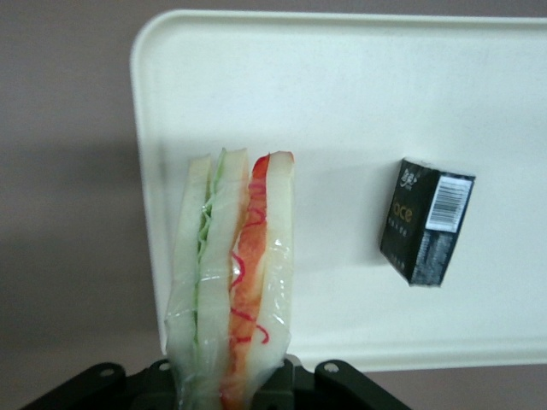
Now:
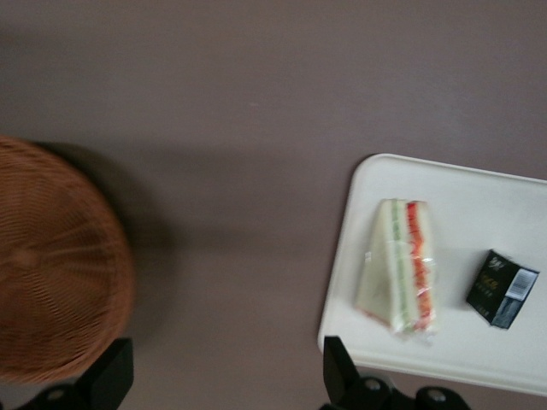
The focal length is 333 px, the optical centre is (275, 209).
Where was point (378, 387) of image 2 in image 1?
on the gripper
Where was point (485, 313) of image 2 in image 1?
[401, 266]
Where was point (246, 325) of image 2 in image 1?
[52, 345]
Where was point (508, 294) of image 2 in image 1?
[429, 226]
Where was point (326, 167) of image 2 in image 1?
[90, 61]
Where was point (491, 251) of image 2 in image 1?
[402, 162]
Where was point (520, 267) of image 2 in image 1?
[441, 175]
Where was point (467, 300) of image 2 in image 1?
[380, 247]
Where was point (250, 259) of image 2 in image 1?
[20, 243]
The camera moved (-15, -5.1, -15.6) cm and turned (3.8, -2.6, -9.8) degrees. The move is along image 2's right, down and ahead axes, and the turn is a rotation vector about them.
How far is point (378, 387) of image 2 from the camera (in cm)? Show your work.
Match in image 1: it moves with the camera, so can't triangulate
Estimated depth ≈ 10.0 cm
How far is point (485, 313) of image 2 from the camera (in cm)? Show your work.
Match in image 1: (401, 266)
Lens distortion: small
Corrected for the turn = (401, 266) rotated by (-3.8, 2.6, 9.8) degrees = (407, 313)
Shift in x = 407 − 485 = -78 px
Pixels from centre = 407 − 275 = 132 px
Depth = (focal length × move right − pixels from centre × move ahead) ÷ shift = (333 × (-15) − 132 × (-15.6)) ÷ (-78) = (-4995 − (-2059.2)) ÷ (-78) = -2935.8 ÷ (-78) = 37.6 cm
